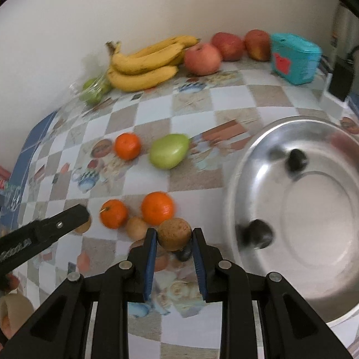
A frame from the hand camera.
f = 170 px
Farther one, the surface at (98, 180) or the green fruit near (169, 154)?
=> When the surface at (98, 180) and the green fruit near (169, 154) are compared by camera distance, the farther is the surface at (98, 180).
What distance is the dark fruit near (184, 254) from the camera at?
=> The estimated depth of the dark fruit near (184, 254) from the camera is 152 mm.
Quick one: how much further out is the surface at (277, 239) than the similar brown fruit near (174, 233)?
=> The surface at (277, 239) sits deeper in the scene than the similar brown fruit near (174, 233), by 32 mm.
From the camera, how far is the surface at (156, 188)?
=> The camera sees the surface at (156, 188) at a depth of 212 mm.
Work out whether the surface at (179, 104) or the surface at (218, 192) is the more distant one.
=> Between the surface at (179, 104) and the surface at (218, 192), the more distant from the lens is the surface at (179, 104).
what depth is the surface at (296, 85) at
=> The surface at (296, 85) lies at roughly 225 mm from the camera.
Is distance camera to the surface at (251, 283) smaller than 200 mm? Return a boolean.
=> True
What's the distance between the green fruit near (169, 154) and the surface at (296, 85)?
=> The Euclidean distance from the green fruit near (169, 154) to the surface at (296, 85) measures 277 mm.
